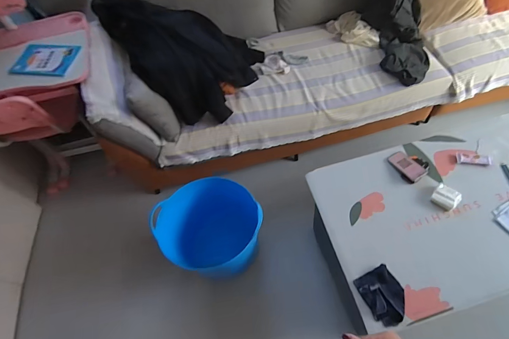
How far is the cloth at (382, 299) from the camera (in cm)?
108.0
